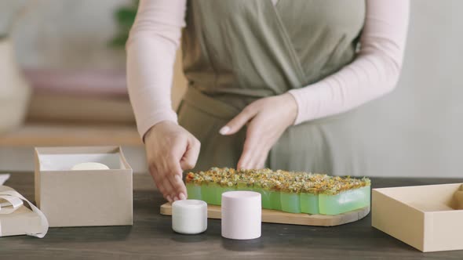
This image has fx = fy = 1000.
By my estimate, the round soap in box near 89,167 is one hundred eighty-eight centimetres from the camera.
In this image, the depth of the kraft cardboard box near 83,186 is roughly one hundred eighty centimetres.
From the viewpoint of this photo, the green soap loaf near 344,201 is one hundred eighty-six centimetres away.
The distance between the camera and the spot at pixel 230,82 comes out to two hundred forty-six centimetres.
The image puts the spot at pixel 229,151 at a depth of two hundred forty-seven centimetres.
The range from the camera to the spot at pixel 345,42 is two hundred forty-three centimetres.
The straight-line distance between the kraft cardboard box near 83,186 and the green soap loaf near 344,201 is forty-eight centimetres.
The round soap in box near 89,167 and the spot at pixel 230,82 sit about sixty-six centimetres from each other.
